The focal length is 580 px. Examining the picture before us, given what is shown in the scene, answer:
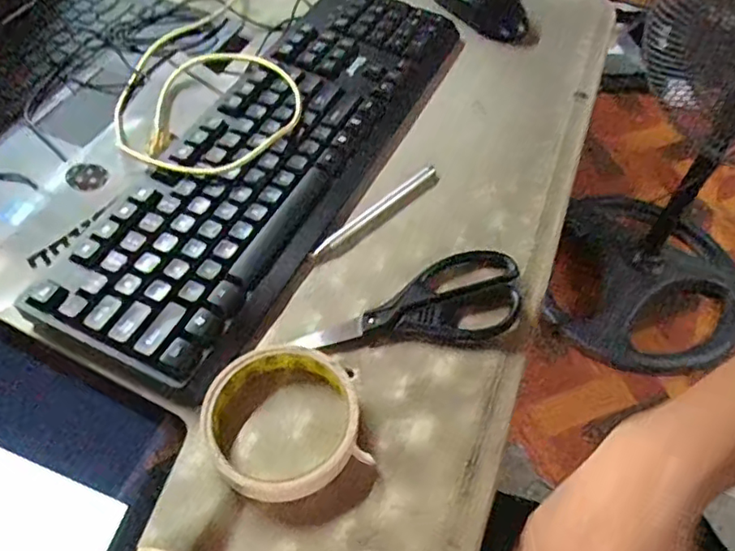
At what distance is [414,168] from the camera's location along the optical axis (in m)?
0.47

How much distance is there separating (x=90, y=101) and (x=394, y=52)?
10.76 inches

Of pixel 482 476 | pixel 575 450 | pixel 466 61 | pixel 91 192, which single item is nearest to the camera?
pixel 482 476

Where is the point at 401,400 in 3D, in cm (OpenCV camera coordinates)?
(2.0, 7.6, 35.4)

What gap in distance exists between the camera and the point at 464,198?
0.47 metres

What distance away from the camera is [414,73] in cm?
52.9

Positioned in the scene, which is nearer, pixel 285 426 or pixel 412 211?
pixel 285 426

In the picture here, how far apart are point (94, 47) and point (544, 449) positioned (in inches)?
40.47

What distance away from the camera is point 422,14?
0.57 metres

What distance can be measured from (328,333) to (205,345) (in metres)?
0.08

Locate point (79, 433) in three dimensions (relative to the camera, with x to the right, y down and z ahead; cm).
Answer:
(-13.1, 7.2, 26.6)

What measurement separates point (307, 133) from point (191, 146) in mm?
90

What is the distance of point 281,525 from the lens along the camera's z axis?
0.31 meters

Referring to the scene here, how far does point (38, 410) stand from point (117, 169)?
0.25 meters

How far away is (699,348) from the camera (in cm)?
143.4

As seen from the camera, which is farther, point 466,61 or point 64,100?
point 466,61

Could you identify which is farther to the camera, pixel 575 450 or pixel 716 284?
pixel 716 284

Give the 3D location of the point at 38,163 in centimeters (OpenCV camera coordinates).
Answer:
(-25.6, -8.7, 45.3)

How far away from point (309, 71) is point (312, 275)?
205mm

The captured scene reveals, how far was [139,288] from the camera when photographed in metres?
0.37

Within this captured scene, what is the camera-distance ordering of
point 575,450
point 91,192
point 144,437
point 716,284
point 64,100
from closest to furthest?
point 144,437, point 91,192, point 64,100, point 575,450, point 716,284

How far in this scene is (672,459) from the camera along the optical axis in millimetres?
288

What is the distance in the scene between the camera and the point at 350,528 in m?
0.31
